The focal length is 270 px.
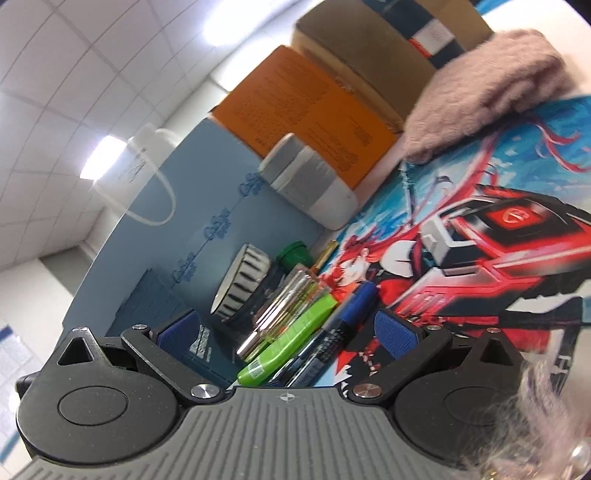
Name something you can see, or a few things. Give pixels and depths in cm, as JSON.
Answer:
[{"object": "green tube", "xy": [288, 343], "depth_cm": 26.1}, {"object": "marker", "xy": [347, 314], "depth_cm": 20.6}]

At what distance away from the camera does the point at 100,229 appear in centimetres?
353.4

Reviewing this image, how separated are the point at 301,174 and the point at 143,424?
350mm

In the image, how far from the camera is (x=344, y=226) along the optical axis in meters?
0.395

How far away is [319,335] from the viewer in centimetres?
21.4

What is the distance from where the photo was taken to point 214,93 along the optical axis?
3.591 m

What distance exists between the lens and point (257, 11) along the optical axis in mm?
2665

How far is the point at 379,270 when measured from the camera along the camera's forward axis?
237mm

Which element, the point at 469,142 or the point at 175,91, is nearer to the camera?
the point at 469,142

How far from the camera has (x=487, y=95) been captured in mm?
174

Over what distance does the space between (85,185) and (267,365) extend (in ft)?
11.252

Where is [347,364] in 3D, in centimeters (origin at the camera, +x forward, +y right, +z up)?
(18.5, 4.6, -8.7)

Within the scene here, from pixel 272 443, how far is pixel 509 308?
0.131 meters

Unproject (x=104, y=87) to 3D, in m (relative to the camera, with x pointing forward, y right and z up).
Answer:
(1.757, -1.598, 1.402)

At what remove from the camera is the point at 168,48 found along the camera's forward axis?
2081 millimetres

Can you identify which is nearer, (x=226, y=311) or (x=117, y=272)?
(x=226, y=311)

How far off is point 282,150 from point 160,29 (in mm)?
2559

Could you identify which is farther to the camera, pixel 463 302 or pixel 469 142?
pixel 469 142
